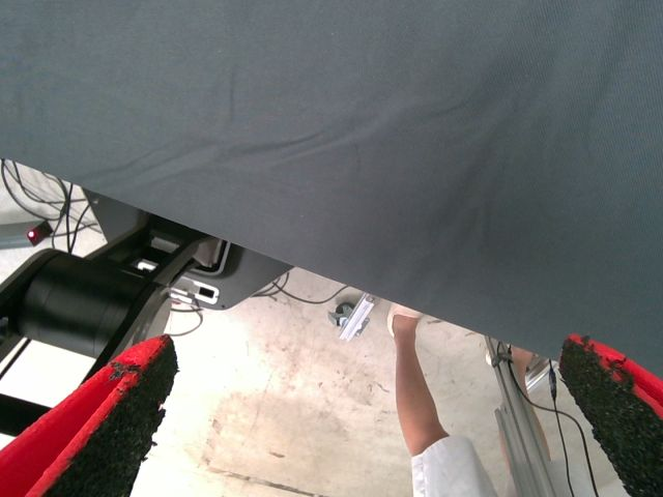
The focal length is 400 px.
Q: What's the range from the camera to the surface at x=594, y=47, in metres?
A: 0.190 metres
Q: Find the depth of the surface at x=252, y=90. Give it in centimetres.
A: 21.7 centimetres
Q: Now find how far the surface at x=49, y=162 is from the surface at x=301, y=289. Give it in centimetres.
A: 122.9 centimetres
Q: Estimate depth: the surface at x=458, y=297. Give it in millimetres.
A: 283 millimetres
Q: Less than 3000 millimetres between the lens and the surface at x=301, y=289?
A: Yep
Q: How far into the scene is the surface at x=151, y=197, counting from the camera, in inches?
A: 10.2 inches
